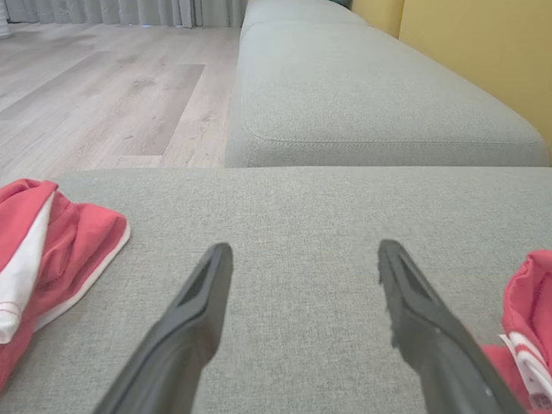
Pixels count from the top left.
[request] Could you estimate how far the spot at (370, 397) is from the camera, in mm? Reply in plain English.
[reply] The image puts the spot at (370, 397) at a depth of 188mm.
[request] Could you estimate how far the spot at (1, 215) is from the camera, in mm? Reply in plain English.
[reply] The image puts the spot at (1, 215) at a depth of 239mm.
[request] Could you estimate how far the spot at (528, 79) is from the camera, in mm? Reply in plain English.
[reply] The image puts the spot at (528, 79) at a depth of 721mm.
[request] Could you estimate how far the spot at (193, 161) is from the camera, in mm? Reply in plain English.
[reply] The image puts the spot at (193, 161) at a depth of 1247mm.
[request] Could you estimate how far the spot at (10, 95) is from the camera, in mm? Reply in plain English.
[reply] The image puts the spot at (10, 95) at a depth of 1735mm.
